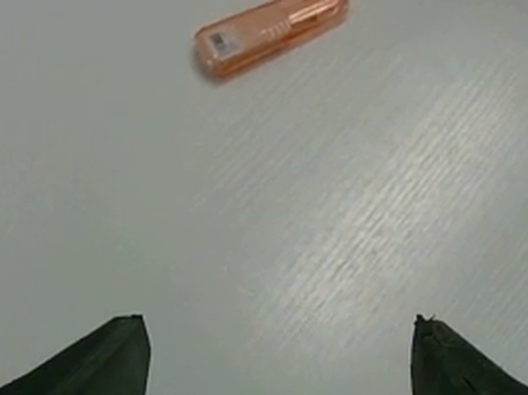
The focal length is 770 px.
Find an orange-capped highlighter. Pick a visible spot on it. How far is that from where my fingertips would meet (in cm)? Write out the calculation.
Where the fingertips would meet: pixel (271, 338), depth ≈ 14.9 cm
Orange-capped highlighter: pixel (241, 42), depth ≈ 38.9 cm
Forward = object depth - fingertip depth = 38.9 - 14.9 = 24.0 cm
Right of the fingertips ≈ -2.6 cm
Down from the fingertips ≈ -12.0 cm
Distance = sqrt(forward^2 + right^2 + down^2) = sqrt(24.0^2 + (-2.6)^2 + (-12.0)^2) = 27.0 cm
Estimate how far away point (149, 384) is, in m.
0.352
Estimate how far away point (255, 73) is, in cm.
39.8
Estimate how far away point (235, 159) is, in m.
0.384
